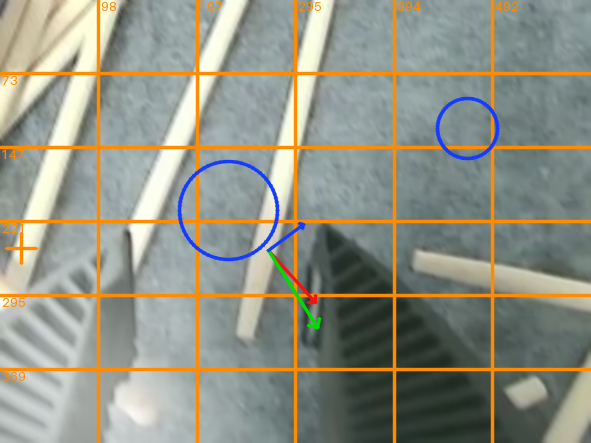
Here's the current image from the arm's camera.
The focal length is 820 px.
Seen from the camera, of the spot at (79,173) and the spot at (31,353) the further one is the spot at (79,173).
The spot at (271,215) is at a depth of 184 millimetres.
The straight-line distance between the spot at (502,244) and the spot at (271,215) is 51 millimetres.
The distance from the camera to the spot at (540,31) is 202 millimetres.
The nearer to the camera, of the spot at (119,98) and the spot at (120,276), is the spot at (120,276).
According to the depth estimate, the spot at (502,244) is 185 millimetres from the camera.
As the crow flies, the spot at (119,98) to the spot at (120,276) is 90 millimetres.
